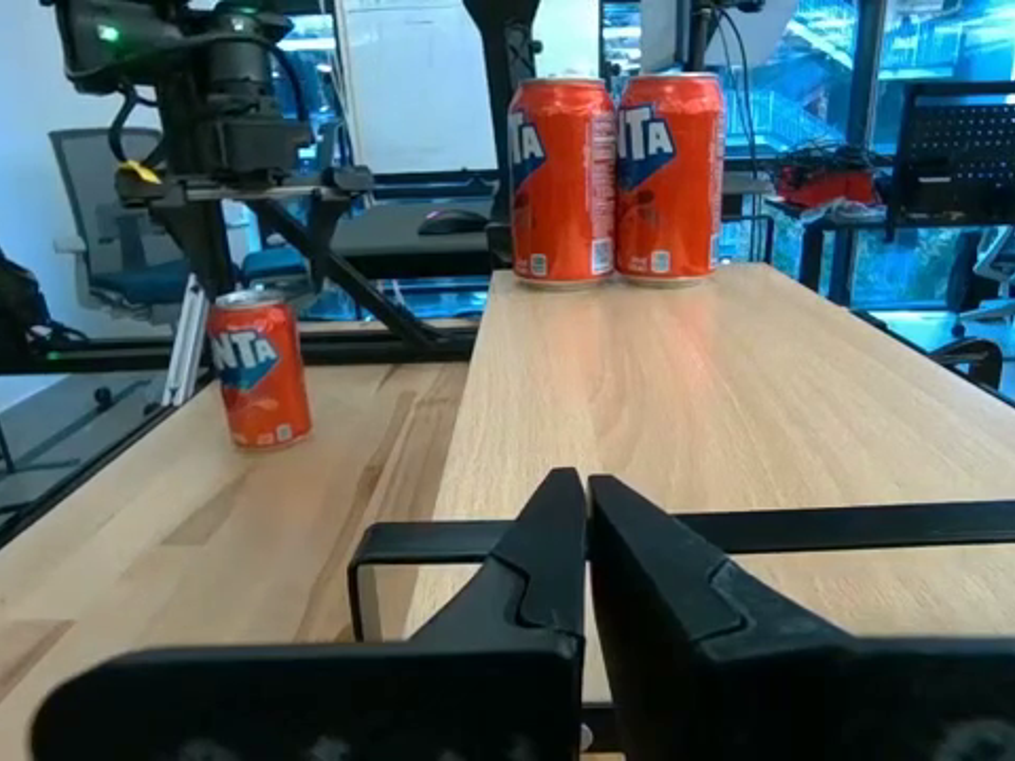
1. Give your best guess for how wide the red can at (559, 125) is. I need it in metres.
0.060
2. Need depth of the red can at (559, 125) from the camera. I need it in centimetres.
39.0
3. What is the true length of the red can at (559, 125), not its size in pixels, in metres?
0.119
